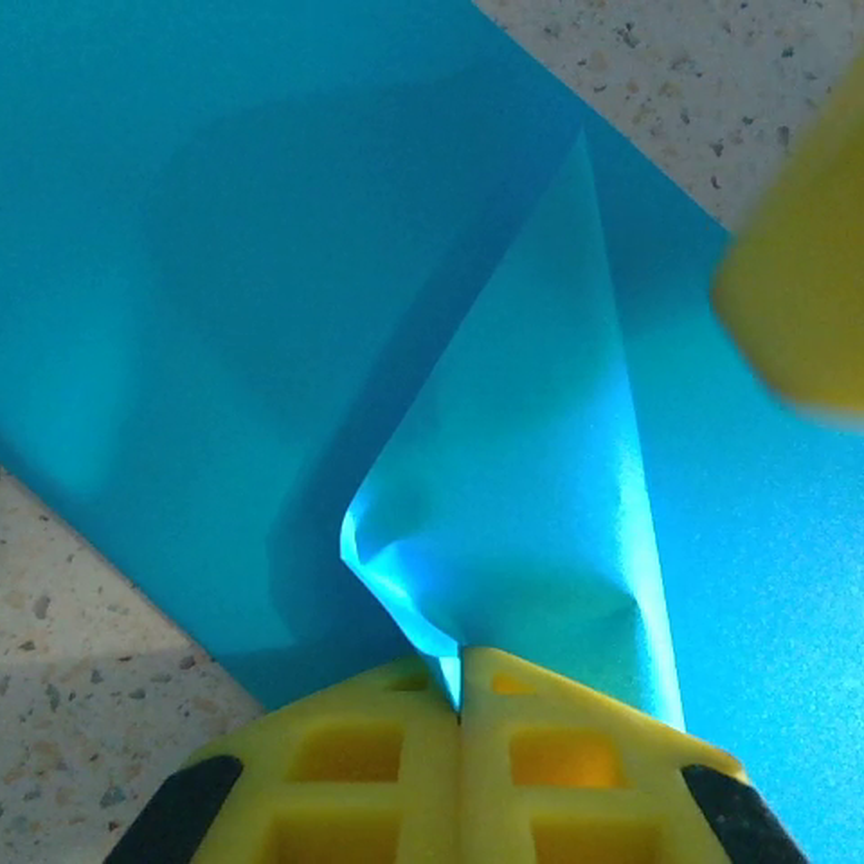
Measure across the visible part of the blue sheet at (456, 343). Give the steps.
Real size: about 9.7 cm
Edges: (193, 634), (632, 150)
Size in pixels = sqrt((632 - 193)^2 + (634 - 150)^2) = 653 px
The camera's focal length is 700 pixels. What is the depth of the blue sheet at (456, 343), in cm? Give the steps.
Depth = focal length * real size / size in pixels = 700 * 9.7 / 653 = 10.4 cm
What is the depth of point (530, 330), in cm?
9.3
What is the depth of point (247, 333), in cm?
9.9
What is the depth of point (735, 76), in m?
0.118
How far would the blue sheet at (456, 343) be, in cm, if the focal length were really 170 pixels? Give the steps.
Depth = focal length * real size / size in pixels = 170 * 9.7 / 653 = 2.5 cm
